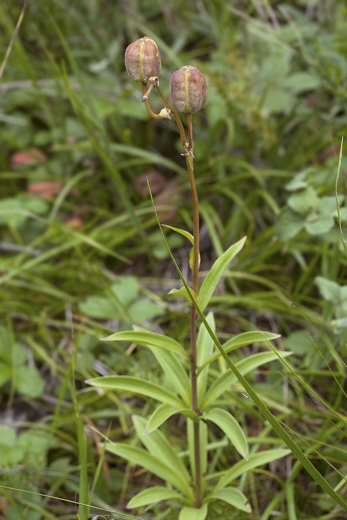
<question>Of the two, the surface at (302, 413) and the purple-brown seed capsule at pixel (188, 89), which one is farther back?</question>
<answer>the surface at (302, 413)</answer>
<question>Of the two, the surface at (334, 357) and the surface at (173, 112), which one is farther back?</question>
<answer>the surface at (334, 357)</answer>
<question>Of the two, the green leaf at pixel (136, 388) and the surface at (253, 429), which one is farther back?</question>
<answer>the surface at (253, 429)</answer>
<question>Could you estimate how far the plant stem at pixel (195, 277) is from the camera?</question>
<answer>35.3 cm</answer>
